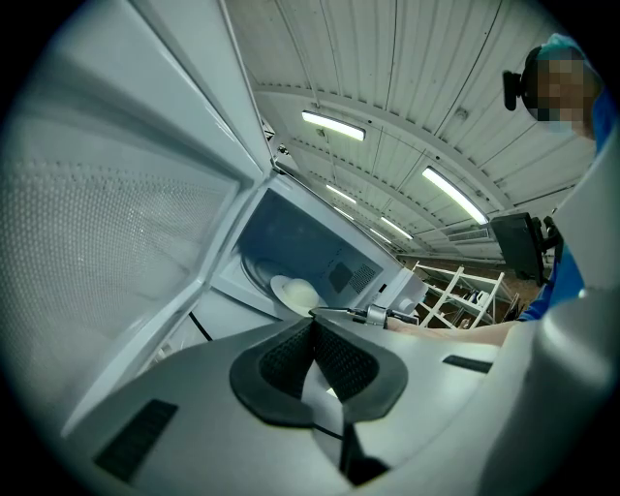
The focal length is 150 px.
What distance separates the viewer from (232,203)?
166 mm

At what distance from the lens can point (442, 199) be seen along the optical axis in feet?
7.163

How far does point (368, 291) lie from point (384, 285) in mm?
38

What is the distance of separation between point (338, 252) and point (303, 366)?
0.451 meters

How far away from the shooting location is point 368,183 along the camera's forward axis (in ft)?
11.174

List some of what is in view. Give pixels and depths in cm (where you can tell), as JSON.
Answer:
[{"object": "dish", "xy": [292, 290], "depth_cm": 30.5}, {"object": "white rack", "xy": [455, 290]}]

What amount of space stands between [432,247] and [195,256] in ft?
17.589

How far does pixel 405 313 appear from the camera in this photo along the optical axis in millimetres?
291

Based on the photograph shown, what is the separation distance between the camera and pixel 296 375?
0.262ft

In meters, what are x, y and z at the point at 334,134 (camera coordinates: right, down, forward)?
(0.507, -2.328, 2.569)

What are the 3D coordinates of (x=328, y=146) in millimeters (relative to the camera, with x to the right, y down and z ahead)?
(458, -2446, 3158)

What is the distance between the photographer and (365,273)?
0.341 m

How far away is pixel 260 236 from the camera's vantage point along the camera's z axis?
0.489 meters

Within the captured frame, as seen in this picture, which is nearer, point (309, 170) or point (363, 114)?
point (363, 114)

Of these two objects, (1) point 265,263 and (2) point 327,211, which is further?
(1) point 265,263

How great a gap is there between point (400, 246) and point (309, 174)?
3966 mm

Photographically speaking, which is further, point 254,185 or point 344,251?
point 344,251

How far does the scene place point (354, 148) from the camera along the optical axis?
269.4cm
